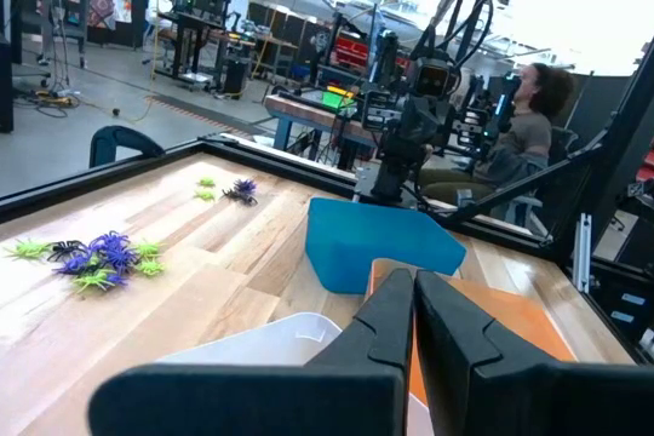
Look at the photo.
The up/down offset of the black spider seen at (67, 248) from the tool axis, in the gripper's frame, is 96 mm down.
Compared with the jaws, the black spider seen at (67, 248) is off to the left.
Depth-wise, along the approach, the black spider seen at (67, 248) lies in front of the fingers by 242 mm.
